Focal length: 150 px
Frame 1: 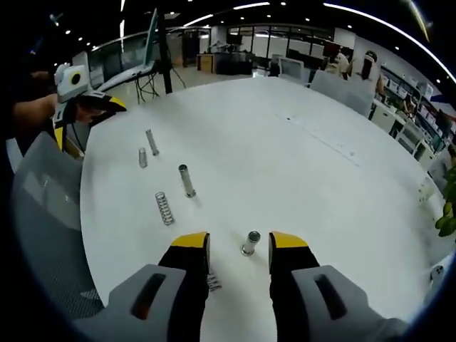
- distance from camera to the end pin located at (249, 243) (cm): 14
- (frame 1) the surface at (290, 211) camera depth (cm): 21
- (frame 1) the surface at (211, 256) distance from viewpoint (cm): 16
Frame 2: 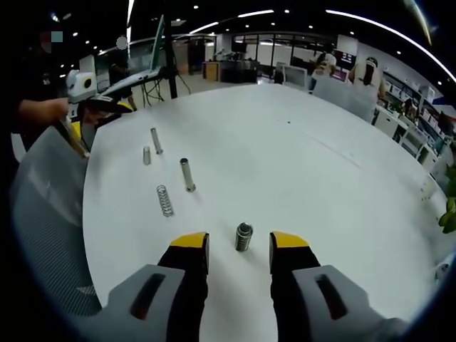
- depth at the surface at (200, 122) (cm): 42
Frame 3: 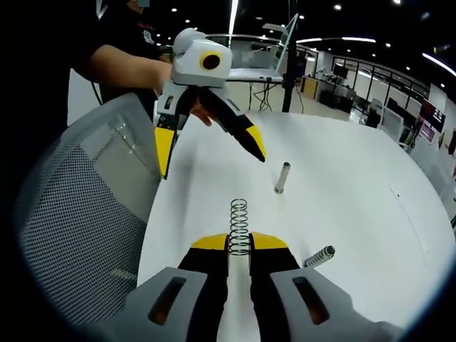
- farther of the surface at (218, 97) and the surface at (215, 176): surface at (215, 176)
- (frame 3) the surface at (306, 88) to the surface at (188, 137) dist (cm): 547
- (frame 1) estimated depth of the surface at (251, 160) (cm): 28
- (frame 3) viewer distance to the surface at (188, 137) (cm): 39
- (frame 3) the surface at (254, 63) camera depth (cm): 443
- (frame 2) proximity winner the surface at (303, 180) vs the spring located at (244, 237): spring located at (244, 237)
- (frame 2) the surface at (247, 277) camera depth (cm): 14
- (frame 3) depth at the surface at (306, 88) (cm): 434
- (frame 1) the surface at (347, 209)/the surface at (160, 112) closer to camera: surface at (347, 209)
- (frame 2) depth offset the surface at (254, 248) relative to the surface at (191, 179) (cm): -5
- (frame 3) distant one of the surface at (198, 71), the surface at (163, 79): surface at (163, 79)
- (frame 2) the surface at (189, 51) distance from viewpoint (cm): 442
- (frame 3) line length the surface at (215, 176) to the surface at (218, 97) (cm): 14
